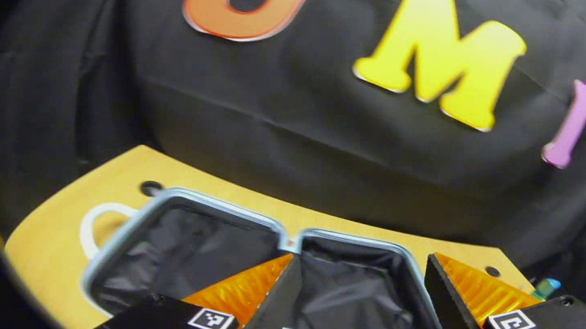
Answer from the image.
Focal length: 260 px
**Question:** Depth of the surface at [566, 120] from the viewer in cm? Just the number.
**Answer:** 38.0

**Question:** I need to know: is the surface at [457, 102] over 30 cm from the camera? Reply YES or NO.
**Answer:** YES

**Question:** If I'm looking through this camera, how far away is the surface at [308, 254] in cm? Just the number.
**Answer:** 41.4

**Question:** Please compare the surface at [456, 67] and the surface at [486, 203] and say which is nearer to the camera.
**Answer:** surface at [456, 67]

